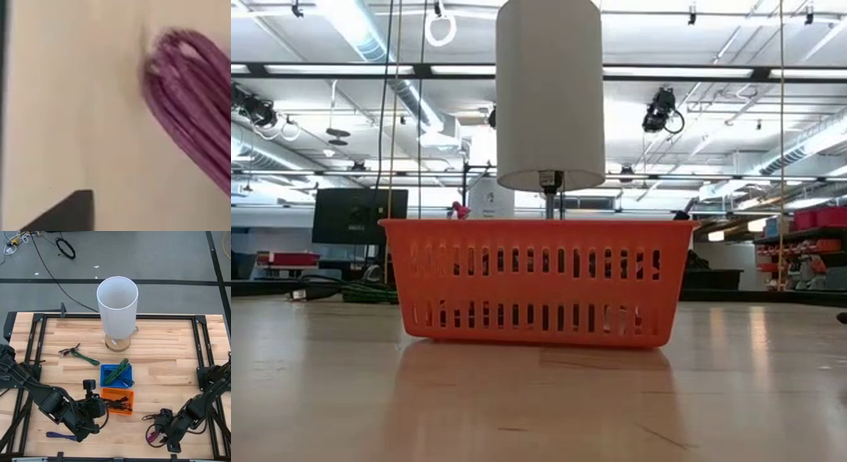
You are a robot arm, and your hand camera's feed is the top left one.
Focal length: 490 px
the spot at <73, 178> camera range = 0.17 m.
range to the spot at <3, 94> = 0.19 m.
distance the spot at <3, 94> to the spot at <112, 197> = 0.06 m.
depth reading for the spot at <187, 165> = 0.15 m.
